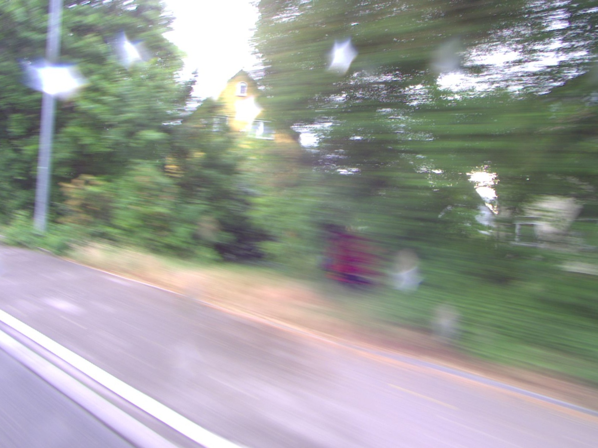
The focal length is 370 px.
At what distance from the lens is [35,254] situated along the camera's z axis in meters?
8.68

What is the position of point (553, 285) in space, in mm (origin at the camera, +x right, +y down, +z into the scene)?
(2935, 677, 4076)

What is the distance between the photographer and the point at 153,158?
10.2m

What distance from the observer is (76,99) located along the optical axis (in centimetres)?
1060

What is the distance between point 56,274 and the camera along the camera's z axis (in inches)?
273

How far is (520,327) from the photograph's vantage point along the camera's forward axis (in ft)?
13.5

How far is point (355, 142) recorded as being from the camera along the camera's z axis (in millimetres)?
4836

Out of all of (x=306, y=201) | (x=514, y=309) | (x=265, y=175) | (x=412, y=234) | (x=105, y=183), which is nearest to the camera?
(x=514, y=309)

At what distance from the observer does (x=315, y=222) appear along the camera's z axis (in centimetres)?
792

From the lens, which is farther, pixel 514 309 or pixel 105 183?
pixel 105 183

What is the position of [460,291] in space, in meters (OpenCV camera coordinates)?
(2.08, 0.84, 4.63)

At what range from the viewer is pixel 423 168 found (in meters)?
4.05

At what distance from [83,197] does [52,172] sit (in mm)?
2492

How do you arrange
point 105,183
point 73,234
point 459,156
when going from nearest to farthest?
point 459,156 < point 73,234 < point 105,183

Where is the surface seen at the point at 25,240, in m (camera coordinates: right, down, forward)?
(-6.65, 0.40, 9.41)

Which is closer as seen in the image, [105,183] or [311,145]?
[311,145]

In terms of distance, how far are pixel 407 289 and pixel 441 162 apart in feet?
5.55

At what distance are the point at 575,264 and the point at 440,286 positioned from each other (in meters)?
1.46

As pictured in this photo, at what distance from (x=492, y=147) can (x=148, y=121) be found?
38.9 ft

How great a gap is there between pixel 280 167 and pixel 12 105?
367 inches

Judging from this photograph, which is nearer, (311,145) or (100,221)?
(311,145)

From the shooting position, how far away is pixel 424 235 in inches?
201

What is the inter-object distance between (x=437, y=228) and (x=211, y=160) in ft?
27.9
